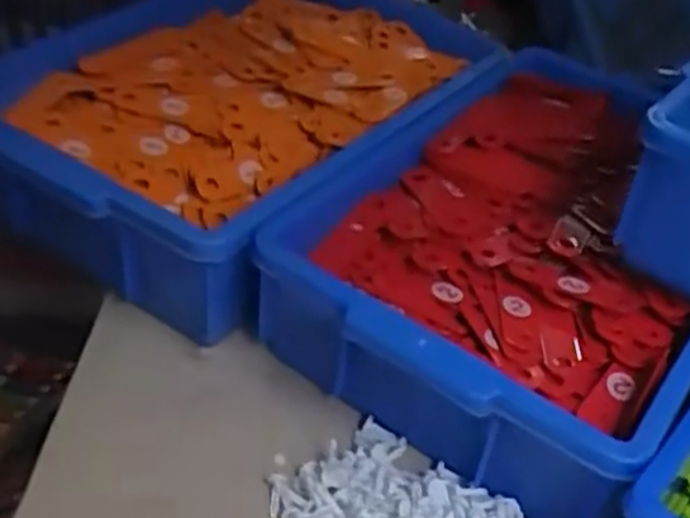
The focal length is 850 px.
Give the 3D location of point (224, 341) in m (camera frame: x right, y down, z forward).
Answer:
(-0.076, 0.052, 0.542)

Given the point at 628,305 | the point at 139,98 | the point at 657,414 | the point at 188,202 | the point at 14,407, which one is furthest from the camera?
the point at 14,407

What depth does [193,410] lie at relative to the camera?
0.506 m

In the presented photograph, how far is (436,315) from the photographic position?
19.57 inches

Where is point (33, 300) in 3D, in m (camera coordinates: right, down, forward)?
(-0.364, 0.049, 1.021)

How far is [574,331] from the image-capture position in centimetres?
48.3

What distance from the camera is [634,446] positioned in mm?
392

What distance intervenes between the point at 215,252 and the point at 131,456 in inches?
4.90

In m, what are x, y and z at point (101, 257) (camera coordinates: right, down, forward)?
(-0.147, -0.001, 0.526)

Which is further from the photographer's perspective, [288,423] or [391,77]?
[391,77]

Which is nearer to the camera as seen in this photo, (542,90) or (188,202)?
(188,202)

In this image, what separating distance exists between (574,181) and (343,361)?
21.1 cm

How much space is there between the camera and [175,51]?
0.624 metres

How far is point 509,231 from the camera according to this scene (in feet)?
1.764

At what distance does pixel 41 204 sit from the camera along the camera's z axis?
51.8cm

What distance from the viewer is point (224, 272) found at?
48.9 centimetres

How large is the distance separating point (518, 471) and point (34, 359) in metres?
0.801

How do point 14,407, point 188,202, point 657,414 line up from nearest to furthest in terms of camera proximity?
point 657,414, point 188,202, point 14,407

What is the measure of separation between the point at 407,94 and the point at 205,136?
0.148 m

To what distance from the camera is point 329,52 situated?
64.2 centimetres

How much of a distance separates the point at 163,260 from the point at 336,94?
8.00 inches

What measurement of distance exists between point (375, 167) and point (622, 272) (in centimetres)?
16.8

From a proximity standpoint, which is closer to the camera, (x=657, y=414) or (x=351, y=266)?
(x=657, y=414)
